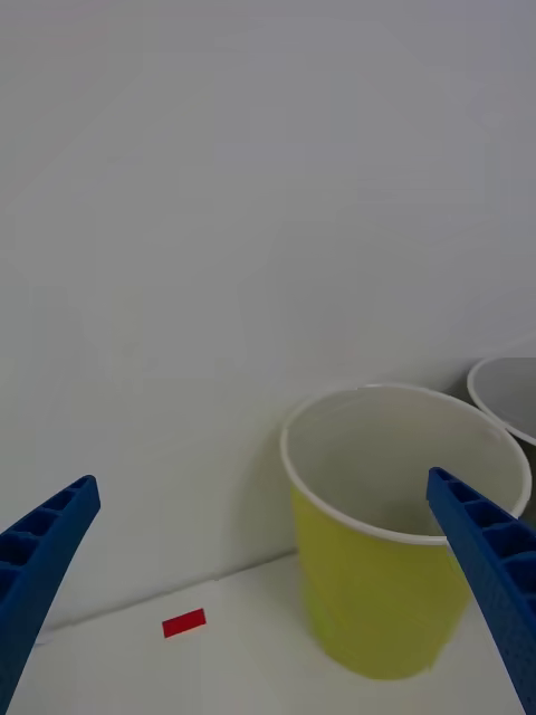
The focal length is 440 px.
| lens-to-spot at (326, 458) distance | 476 mm |
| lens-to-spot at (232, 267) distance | 366 mm |
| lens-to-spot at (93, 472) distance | 404 mm |
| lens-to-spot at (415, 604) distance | 348 mm |
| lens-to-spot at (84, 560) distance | 446 mm |
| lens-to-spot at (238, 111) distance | 316 mm |
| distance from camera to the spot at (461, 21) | 343 mm |
